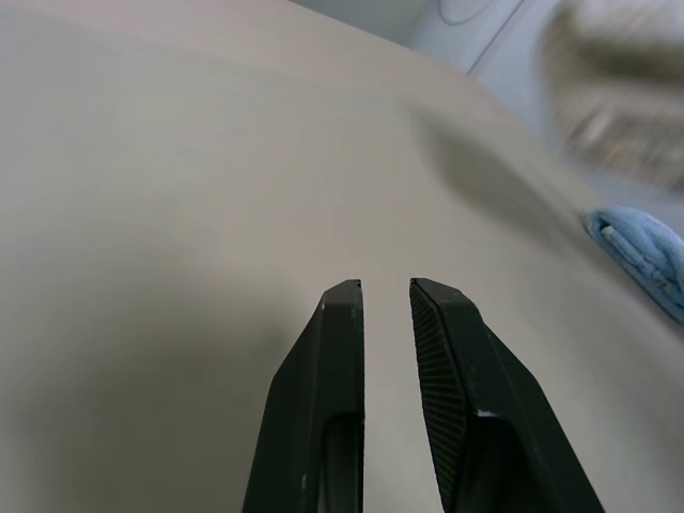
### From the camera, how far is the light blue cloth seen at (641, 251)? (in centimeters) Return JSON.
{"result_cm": 41.0}

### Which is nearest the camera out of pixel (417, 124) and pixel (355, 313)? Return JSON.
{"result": "pixel (355, 313)"}

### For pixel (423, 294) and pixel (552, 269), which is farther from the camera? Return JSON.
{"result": "pixel (552, 269)"}

